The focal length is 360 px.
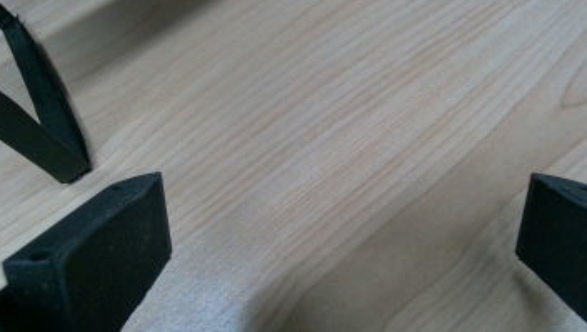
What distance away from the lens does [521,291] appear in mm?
172

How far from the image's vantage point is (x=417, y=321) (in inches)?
6.95

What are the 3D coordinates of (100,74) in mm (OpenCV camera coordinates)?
(-199, -95, 380)

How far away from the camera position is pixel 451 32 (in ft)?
0.915

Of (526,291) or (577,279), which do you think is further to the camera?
(526,291)

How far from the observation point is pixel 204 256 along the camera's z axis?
8.91 inches

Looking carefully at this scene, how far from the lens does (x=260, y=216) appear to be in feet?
0.764

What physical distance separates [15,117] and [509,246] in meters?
0.317

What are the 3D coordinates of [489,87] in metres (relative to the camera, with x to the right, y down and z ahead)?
(0.133, -0.053, 0.241)

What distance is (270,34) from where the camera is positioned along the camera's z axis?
33.9 centimetres

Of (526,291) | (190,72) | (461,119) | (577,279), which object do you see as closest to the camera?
(577,279)

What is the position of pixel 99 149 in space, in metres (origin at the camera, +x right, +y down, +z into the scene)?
(-0.165, -0.014, 0.313)

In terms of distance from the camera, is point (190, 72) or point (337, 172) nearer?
point (337, 172)

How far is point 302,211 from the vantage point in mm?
227

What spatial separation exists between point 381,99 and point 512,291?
0.147 m

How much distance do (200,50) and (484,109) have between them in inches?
10.17

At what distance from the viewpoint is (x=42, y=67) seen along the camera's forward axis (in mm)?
414

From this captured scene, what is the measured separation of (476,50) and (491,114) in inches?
2.41

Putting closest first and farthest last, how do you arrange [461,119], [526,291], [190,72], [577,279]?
1. [577,279]
2. [526,291]
3. [461,119]
4. [190,72]

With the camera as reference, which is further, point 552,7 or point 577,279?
point 552,7

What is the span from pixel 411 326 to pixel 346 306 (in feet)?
0.110

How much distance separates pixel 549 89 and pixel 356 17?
166 mm

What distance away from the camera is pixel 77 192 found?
291 mm
